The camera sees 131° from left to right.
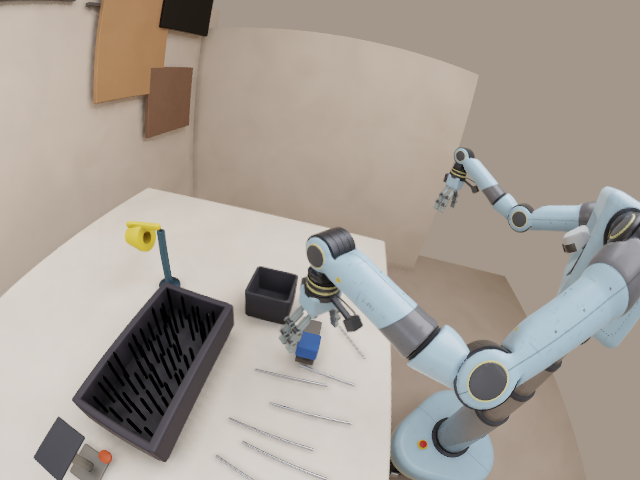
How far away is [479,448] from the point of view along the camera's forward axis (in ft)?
2.721

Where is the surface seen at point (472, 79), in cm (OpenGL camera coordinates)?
(105.5, 111.1, -151.8)

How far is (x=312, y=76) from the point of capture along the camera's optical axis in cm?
170.9

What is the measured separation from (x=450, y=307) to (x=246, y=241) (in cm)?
174.2

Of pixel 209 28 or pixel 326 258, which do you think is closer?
pixel 326 258

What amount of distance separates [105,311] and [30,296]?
1.061ft

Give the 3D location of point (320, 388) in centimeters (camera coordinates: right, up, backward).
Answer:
(0.1, -33.7, -57.6)

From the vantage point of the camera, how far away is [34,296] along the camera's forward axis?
0.536 metres

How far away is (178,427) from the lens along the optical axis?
0.379 meters

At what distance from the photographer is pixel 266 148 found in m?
2.026

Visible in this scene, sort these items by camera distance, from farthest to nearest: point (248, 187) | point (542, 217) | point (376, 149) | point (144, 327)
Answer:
1. point (248, 187)
2. point (376, 149)
3. point (542, 217)
4. point (144, 327)

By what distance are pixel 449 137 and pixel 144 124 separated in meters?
2.059

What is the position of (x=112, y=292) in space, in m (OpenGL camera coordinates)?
(-0.615, -0.156, -0.663)

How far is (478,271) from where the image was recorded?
2575mm

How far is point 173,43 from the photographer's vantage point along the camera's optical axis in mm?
1363

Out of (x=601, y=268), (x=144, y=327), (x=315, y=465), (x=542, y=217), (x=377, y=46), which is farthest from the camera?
(x=377, y=46)

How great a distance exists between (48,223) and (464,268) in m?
3.252

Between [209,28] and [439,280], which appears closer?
[209,28]

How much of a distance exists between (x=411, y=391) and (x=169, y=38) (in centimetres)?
261.9

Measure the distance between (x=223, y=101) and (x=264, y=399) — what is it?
2.040m

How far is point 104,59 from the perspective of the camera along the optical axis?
86.1 centimetres

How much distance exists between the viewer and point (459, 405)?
1027mm

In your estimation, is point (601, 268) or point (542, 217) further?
point (542, 217)
